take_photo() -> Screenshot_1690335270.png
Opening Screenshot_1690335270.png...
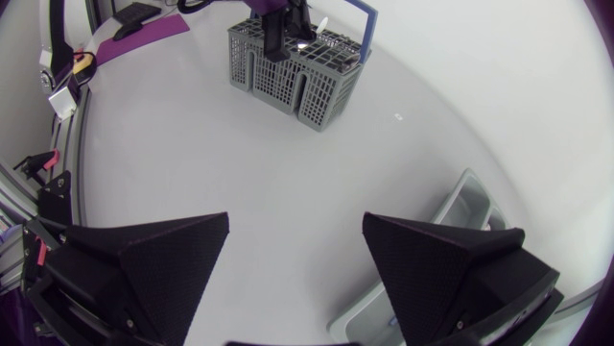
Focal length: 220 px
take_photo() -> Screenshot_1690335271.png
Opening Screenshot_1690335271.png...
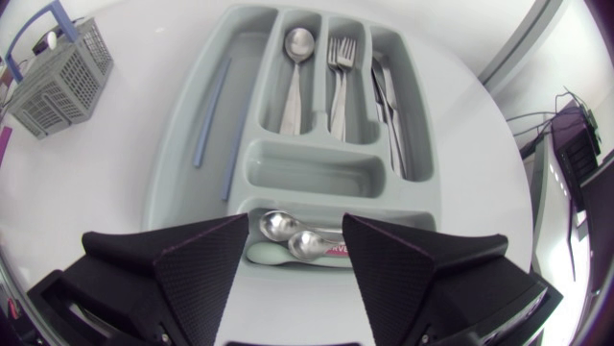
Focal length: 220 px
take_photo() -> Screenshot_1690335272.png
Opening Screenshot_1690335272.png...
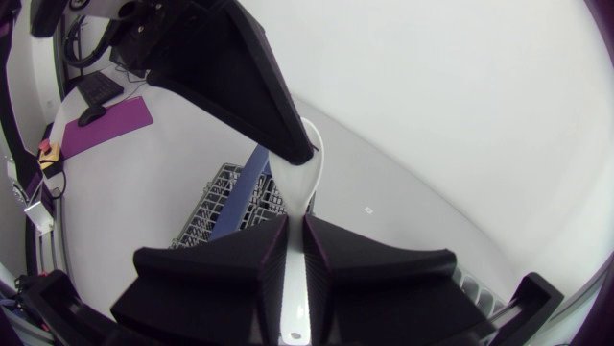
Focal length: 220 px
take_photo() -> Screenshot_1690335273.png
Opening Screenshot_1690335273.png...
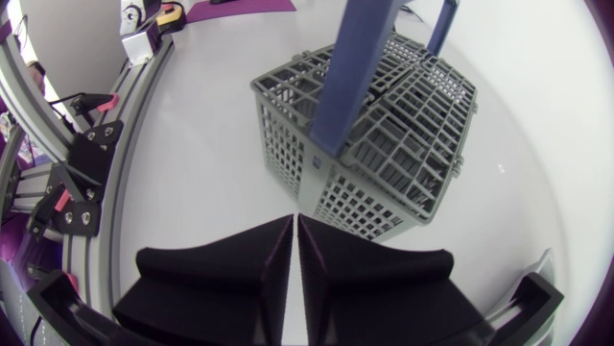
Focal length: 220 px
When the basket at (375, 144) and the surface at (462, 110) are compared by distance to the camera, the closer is the basket at (375, 144).
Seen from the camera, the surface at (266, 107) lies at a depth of 15.5 cm.
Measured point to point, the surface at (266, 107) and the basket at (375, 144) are 8.1 cm apart.
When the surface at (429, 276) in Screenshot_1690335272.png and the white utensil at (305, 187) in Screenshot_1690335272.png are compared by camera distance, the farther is the white utensil at (305, 187) in Screenshot_1690335272.png.
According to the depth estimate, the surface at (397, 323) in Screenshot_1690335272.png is 3.0 cm from the camera.
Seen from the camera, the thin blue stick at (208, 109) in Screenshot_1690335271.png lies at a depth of 24.7 cm.
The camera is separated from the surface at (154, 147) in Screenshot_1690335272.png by 47.9 cm.
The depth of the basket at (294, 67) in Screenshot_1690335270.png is 29.0 cm.
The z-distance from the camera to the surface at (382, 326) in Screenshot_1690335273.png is 3.3 cm.
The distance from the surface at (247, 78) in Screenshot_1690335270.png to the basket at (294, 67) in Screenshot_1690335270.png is 10.8 cm.
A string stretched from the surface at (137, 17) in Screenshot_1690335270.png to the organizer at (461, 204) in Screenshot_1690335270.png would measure 122.9 cm.
